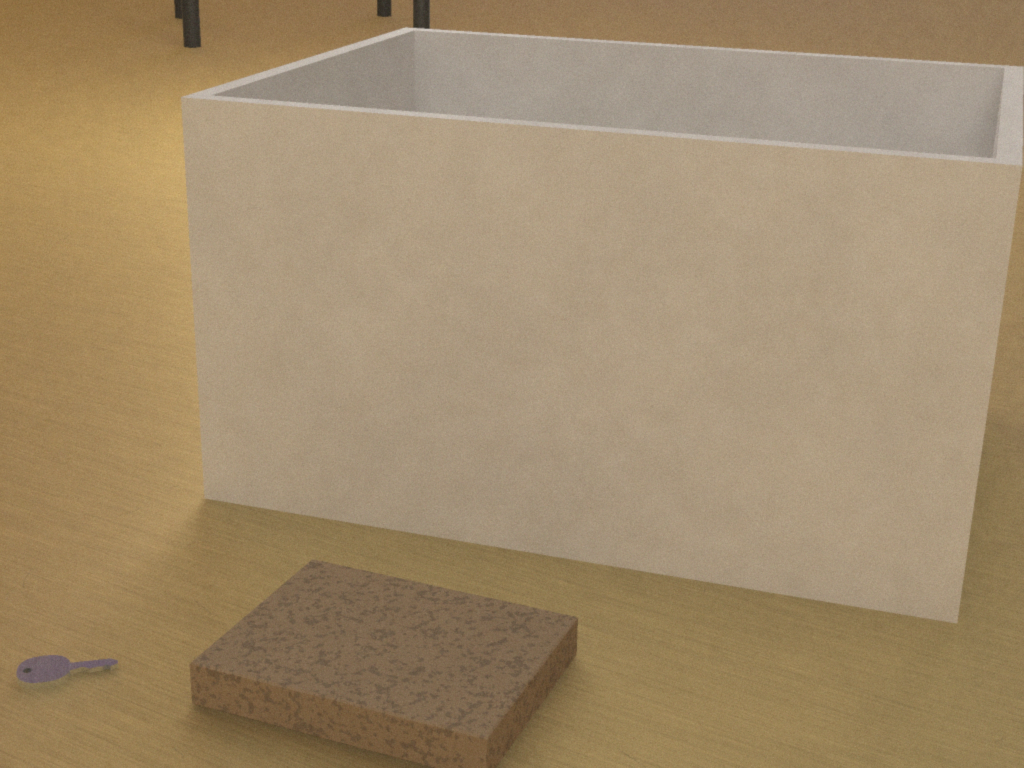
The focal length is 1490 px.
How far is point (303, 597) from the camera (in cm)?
67.3
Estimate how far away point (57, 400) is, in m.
0.95
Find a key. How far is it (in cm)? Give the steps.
Location: (56, 670)
Endpoints: (17, 675), (117, 662)
Apparent size = √((117 − 17)² + (675 − 662)²) = 101 px
True size ≈ 4.2 cm
Distance = focal length × true size ÷ apparent size = 1490 × 4.2 ÷ 101 = 62.0 cm
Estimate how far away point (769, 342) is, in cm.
68.7
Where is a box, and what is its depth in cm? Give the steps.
Location: (389, 665)
Endpoints: (227, 631), (543, 700)
Apparent size = √((543 − 227)² + (700 − 631)²) = 323 px
True size ≈ 14.0 cm
Distance = focal length × true size ÷ apparent size = 1490 × 14.0 ÷ 323 = 64.6 cm
